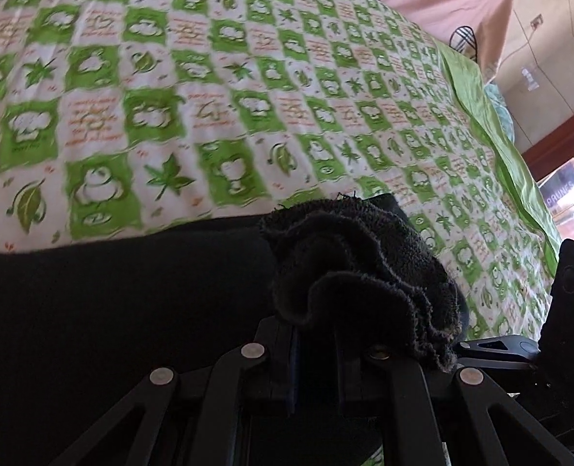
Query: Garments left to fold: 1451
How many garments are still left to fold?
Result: 1451 garments
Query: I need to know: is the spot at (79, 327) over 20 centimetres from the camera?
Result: No.
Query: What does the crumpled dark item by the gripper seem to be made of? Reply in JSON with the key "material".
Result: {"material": "fabric"}
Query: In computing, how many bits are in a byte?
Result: Eight bits
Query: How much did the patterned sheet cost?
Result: Can't tell from the photo.
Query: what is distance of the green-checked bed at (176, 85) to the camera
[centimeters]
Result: Close to 17.6 centimetres.
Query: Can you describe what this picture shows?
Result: A black gripper is at a crumpled dark grey piece of cloth, next to a larger black item on a green and white patterned sheet.
